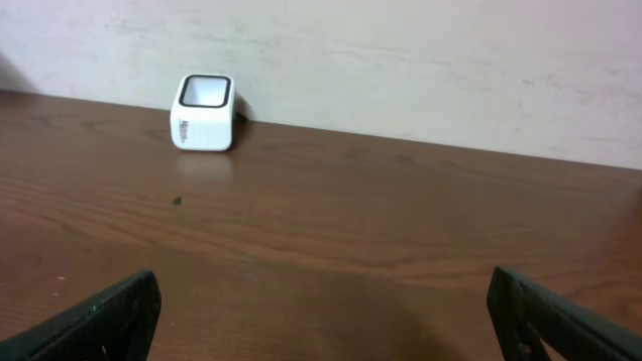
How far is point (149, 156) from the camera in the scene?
18.49 inches

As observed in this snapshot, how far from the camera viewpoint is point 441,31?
1.606ft

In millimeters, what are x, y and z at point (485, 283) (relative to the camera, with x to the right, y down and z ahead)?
(160, 101, 318)

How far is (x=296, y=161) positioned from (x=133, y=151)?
23.9cm

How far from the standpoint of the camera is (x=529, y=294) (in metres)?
0.08

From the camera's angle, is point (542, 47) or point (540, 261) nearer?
point (540, 261)

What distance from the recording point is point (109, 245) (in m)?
0.32

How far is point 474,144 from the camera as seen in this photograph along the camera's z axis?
572 mm

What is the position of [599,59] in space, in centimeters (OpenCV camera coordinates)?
(41.2, -17.9, 48.2)

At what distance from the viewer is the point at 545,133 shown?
546mm

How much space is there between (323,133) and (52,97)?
53.5 cm

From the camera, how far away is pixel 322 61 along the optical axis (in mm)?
533

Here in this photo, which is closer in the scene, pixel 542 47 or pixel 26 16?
pixel 542 47

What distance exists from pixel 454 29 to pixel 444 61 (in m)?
0.05

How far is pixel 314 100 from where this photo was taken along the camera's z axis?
0.57 metres

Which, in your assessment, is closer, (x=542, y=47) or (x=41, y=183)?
(x=41, y=183)

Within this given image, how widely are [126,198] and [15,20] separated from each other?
0.46 meters
